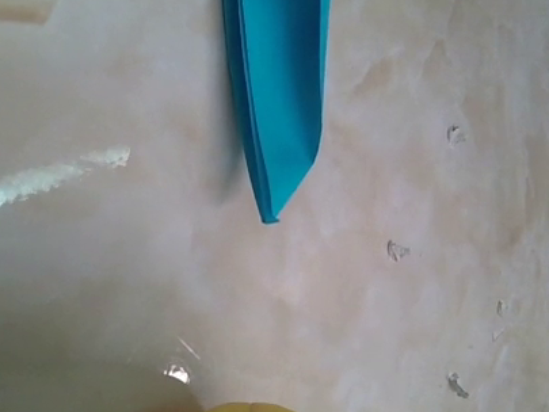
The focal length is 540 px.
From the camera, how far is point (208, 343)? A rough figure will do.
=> 0.10m.
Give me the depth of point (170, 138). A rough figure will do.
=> 0.09m.
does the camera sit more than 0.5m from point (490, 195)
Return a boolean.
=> False
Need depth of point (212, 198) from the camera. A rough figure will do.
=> 0.10m.
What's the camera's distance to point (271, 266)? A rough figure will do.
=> 0.11m.
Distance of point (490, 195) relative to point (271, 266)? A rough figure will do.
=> 0.12m.
